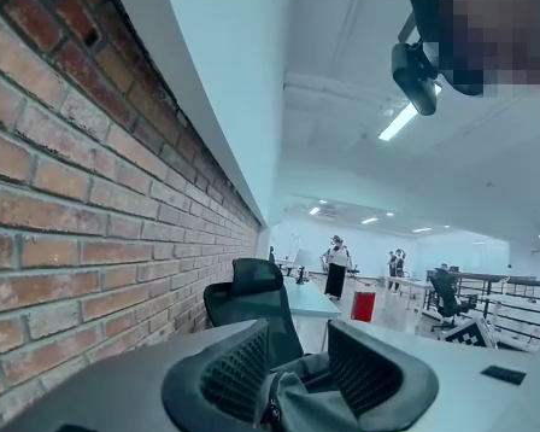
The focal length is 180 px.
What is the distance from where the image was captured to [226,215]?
1.206 metres

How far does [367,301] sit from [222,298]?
278.8 cm

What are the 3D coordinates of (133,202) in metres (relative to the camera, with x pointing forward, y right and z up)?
(0.419, -0.343, 0.040)

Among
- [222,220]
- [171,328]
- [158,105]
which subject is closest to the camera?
[158,105]

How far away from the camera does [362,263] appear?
469.1 centimetres

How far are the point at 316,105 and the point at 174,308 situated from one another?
267.5 centimetres

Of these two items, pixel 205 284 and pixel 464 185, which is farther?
pixel 464 185

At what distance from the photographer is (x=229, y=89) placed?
538 millimetres

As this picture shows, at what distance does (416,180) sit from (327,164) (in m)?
1.907

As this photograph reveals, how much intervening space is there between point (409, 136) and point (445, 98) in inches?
38.48

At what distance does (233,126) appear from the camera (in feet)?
2.144

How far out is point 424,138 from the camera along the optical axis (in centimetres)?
231.9

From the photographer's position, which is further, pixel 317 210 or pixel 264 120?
pixel 317 210

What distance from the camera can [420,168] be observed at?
298.1cm

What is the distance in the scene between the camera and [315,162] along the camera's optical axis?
323.9cm

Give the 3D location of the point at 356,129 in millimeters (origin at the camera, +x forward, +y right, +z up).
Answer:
(2548, 1300, 1387)

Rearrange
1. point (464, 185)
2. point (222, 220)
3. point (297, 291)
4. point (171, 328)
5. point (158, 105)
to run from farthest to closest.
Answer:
1. point (464, 185)
2. point (297, 291)
3. point (222, 220)
4. point (171, 328)
5. point (158, 105)

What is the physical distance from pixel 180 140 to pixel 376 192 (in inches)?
133.79

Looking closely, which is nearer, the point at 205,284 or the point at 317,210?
the point at 205,284

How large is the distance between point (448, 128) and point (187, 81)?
3442mm

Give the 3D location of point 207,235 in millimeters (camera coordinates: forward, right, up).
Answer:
(946, -325, -100)

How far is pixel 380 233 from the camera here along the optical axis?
4.689 metres

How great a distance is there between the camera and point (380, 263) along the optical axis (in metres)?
4.567
